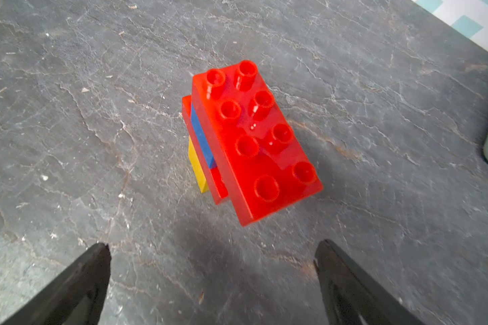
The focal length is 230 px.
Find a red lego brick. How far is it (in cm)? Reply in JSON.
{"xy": [267, 172], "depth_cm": 8.7}
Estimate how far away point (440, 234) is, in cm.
18.6
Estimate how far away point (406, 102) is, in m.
0.244
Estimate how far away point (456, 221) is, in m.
0.192
